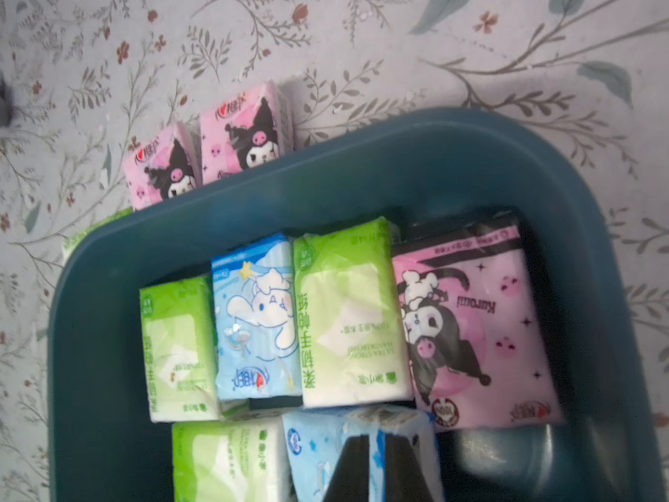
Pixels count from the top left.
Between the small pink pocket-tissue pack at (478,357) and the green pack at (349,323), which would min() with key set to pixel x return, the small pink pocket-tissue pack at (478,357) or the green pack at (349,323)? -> The green pack
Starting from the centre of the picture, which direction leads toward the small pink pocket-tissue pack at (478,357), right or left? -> Right
